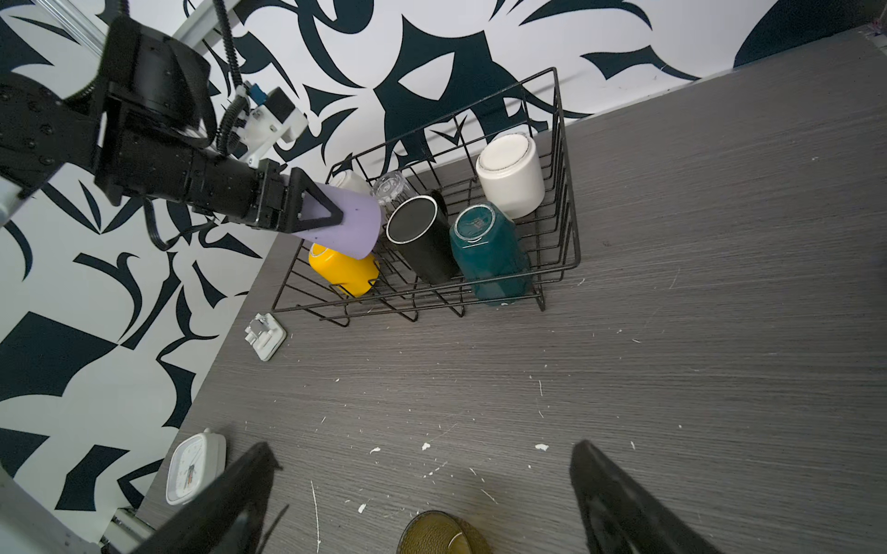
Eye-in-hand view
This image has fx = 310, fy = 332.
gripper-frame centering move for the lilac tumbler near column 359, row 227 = 3.3 in to the left, then 1.7 in down
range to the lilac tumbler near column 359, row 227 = 16.6 in
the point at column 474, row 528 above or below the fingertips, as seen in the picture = below
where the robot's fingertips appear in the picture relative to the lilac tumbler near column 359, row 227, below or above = below
